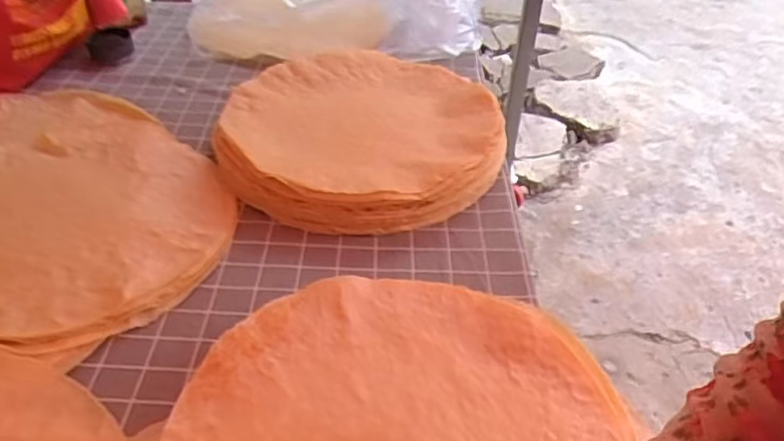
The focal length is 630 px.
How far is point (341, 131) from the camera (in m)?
0.80
